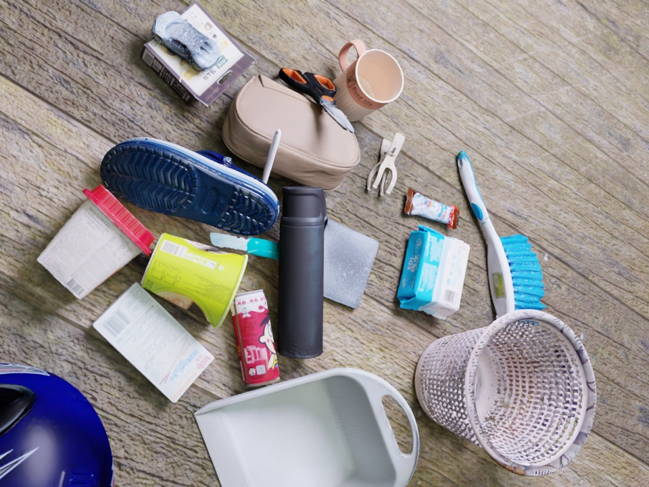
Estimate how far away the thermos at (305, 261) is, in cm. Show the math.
Edge pixels: (304, 186), (299, 358)
Real size parallel to the image plane ≈ 25.0 cm
Size in pixels = √((304 − 299)² + (358 − 186)²) = 172 px
Focal length ≈ 620 px
Distance from the camera = focal length × real size ÷ size in pixels = 620 × 25.0 ÷ 172 = 90.1 cm
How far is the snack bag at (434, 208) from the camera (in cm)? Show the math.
Edge pixels: (405, 201), (458, 218)
Real size parallel to the image plane ≈ 9.3 cm
Size in pixels = √((458 − 405)² + (218 − 201)²) = 56 px
Distance from the camera = focal length × real size ÷ size in pixels = 620 × 9.3 ÷ 56 = 103.0 cm
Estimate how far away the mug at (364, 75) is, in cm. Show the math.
Edge pixels: (358, 39), (358, 120)
Real size parallel to the image plane ≈ 12.8 cm
Size in pixels = 120 − 39 = 81 px
Distance from the camera = focal length × real size ÷ size in pixels = 620 × 12.8 ÷ 81 = 98.0 cm
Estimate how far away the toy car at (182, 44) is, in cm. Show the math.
Edge pixels: (156, 18), (215, 63)
Real size parallel to the image plane ≈ 10.5 cm
Size in pixels = √((215 − 156)² + (63 − 18)²) = 74 px
Distance from the camera = focal length × real size ÷ size in pixels = 620 × 10.5 ÷ 74 = 88.0 cm
